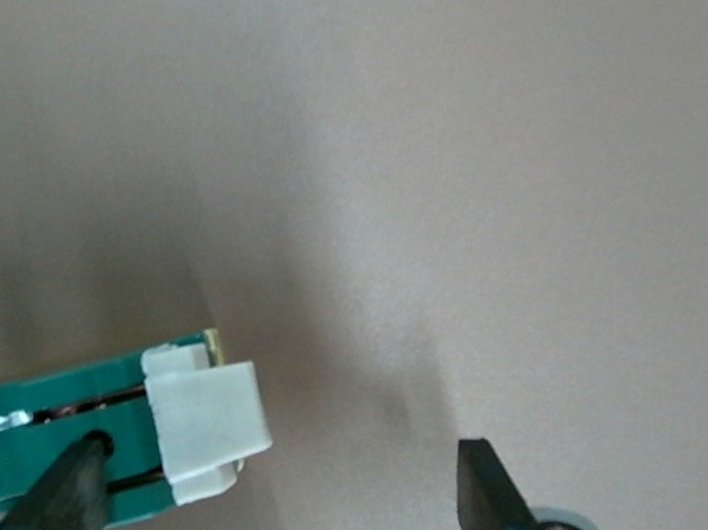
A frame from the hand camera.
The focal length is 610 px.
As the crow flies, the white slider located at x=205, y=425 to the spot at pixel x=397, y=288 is 8.5 cm.
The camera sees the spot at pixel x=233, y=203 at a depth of 20.4 cm.
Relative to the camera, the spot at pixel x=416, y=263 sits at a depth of 21.0 cm.
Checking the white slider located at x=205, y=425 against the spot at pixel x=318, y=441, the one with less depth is the white slider located at x=205, y=425.
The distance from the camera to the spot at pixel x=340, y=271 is 20.7 cm.
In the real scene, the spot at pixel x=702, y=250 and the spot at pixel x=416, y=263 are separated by 10.3 cm, point to point.
